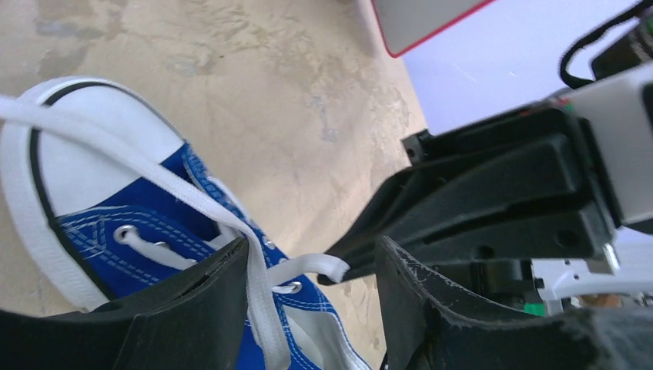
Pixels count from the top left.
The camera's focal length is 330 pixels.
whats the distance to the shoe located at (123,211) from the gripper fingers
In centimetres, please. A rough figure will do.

9

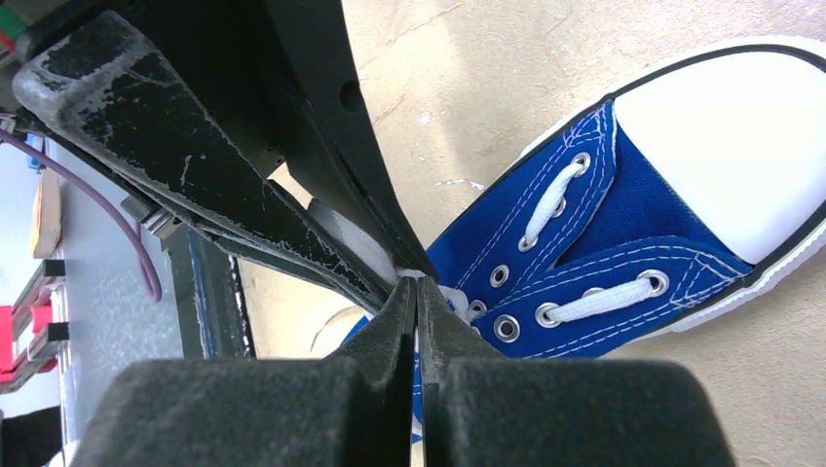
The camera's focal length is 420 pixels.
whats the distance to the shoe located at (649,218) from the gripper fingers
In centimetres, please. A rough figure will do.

8

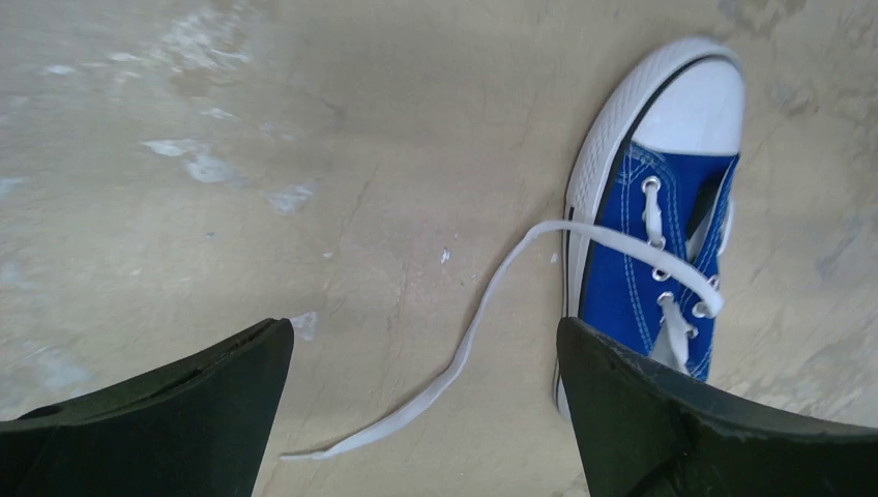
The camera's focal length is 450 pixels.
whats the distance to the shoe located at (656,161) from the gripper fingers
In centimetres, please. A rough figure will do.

15

